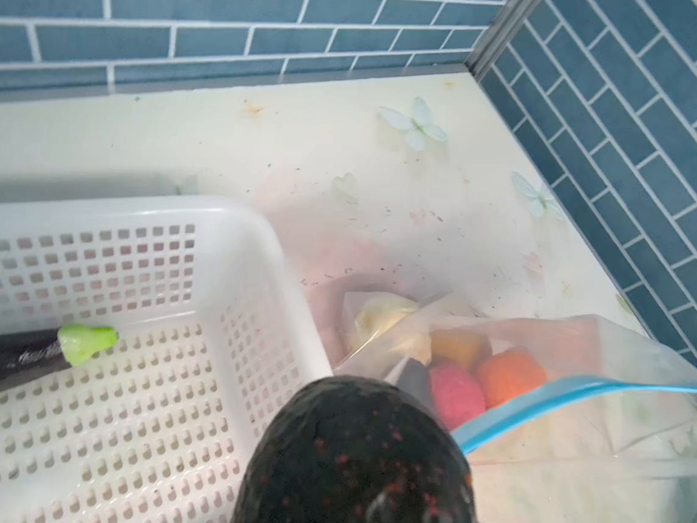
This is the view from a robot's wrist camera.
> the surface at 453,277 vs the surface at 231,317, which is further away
The surface at 453,277.
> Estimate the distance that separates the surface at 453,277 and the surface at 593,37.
464 mm.
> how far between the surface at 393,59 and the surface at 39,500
686 mm.
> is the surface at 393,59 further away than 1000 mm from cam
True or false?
False.
